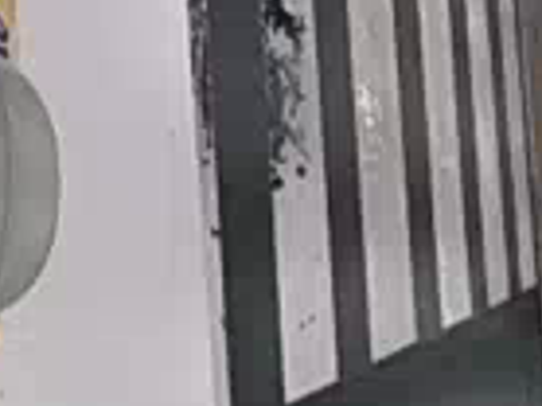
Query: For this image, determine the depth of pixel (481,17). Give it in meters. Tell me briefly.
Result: Estimated at 5.24 m.
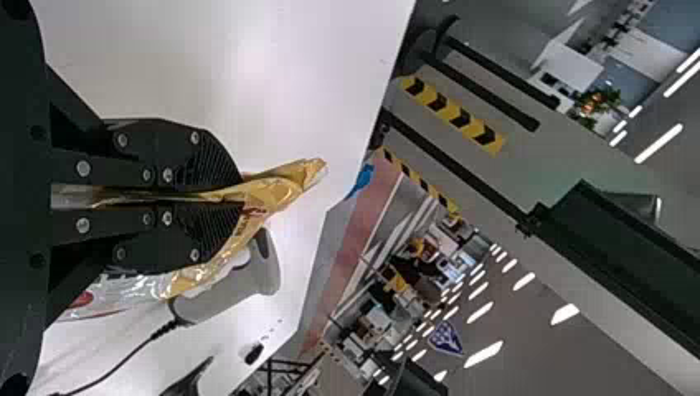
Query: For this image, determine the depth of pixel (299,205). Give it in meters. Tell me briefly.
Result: Estimated at 0.59 m.
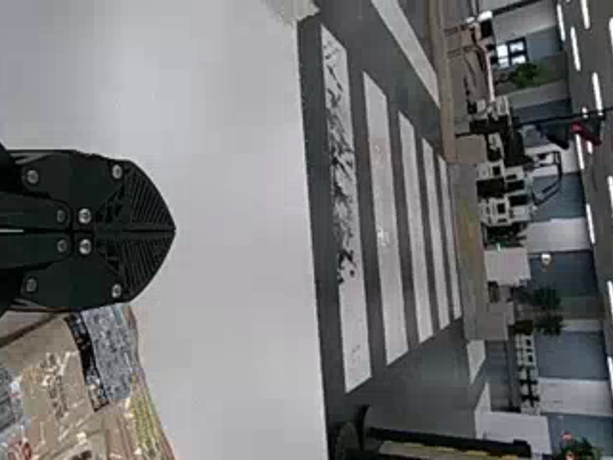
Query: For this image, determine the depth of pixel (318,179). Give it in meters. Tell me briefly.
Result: Estimated at 2.36 m.
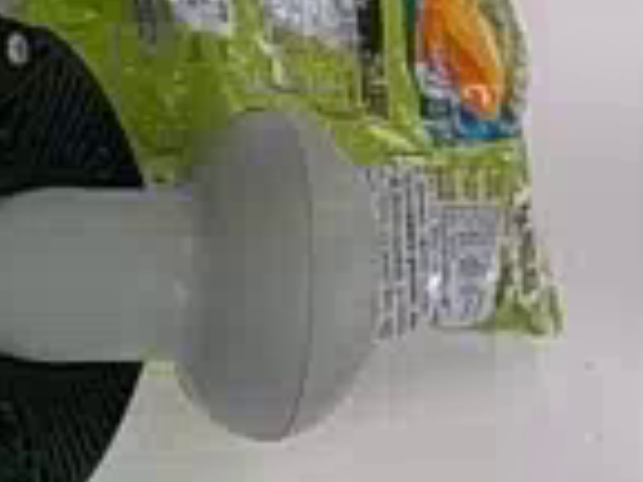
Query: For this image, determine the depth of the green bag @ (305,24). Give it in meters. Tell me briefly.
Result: Estimated at 0.30 m.
